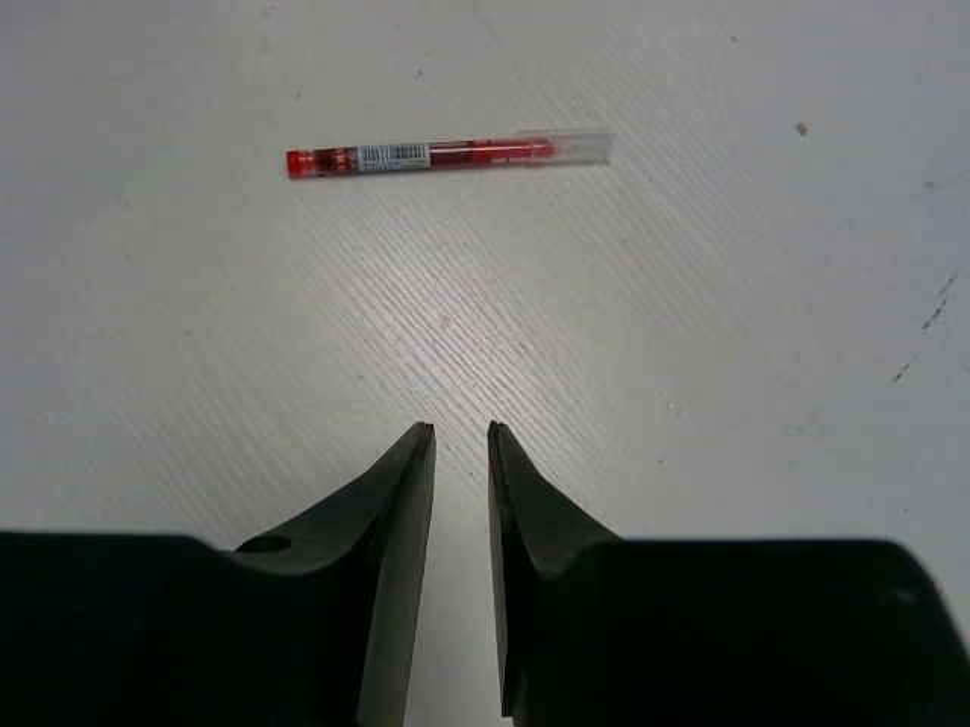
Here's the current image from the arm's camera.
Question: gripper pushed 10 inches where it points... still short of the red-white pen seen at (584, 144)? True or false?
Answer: false

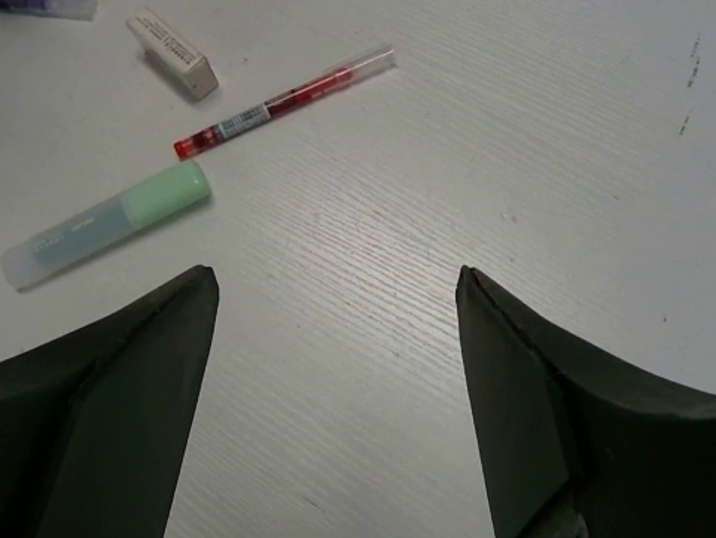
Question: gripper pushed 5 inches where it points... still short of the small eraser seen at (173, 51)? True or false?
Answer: true

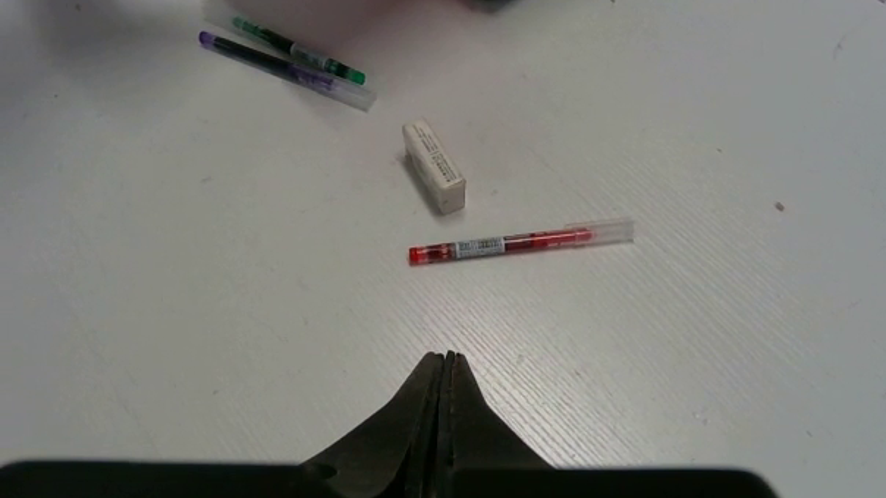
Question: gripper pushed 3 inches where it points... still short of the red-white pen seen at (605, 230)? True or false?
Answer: true

